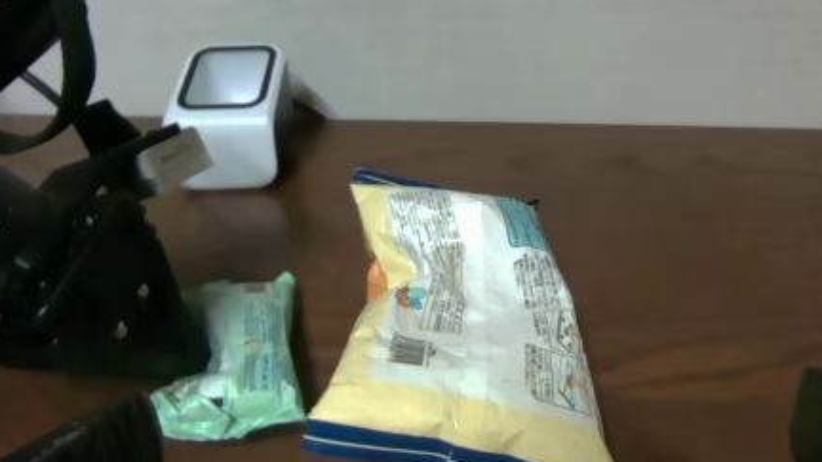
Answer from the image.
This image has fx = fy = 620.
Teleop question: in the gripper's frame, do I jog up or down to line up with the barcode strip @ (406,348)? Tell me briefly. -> Shift down.
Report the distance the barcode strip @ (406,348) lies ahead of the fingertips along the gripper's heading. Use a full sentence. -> Measured along the approach axis, the fingertips are short of the barcode strip @ (406,348) by 14.6 cm.
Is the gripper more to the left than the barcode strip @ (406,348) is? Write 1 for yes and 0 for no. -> 0
